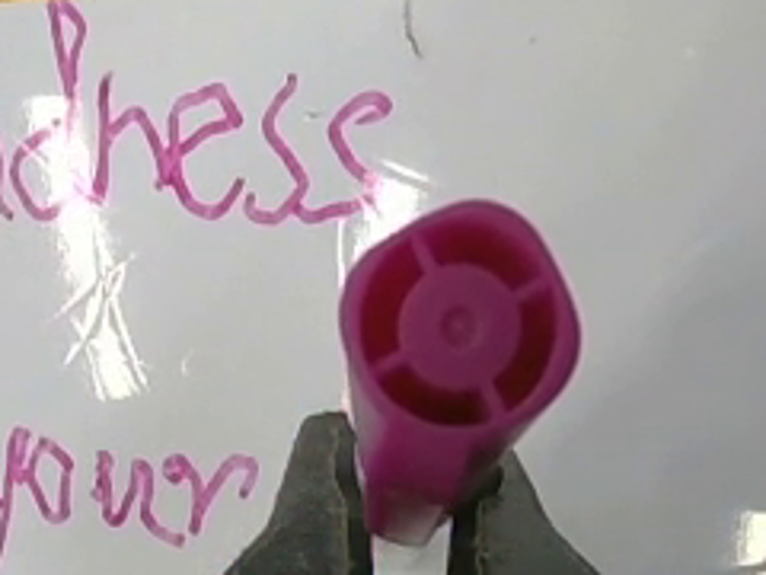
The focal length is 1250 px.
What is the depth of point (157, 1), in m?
0.228
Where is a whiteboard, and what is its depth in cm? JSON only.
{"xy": [4, 241], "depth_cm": 24.9}
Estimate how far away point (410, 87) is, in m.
0.211
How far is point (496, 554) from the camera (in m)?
0.111
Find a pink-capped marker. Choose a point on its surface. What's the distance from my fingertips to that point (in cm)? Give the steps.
Where the fingertips would meet: at (416, 453), depth ≈ 14.9 cm
Pink-capped marker: at (458, 311), depth ≈ 7.0 cm
Forward = object depth - fingertip depth = 7.0 - 14.9 = -7.9 cm
Right of the fingertips ≈ 0.4 cm
Down from the fingertips ≈ -1.8 cm
Total distance = √(forward² + right² + down²) = √((-7.9)² + 0.4² + (-1.8)²) = 8.1 cm
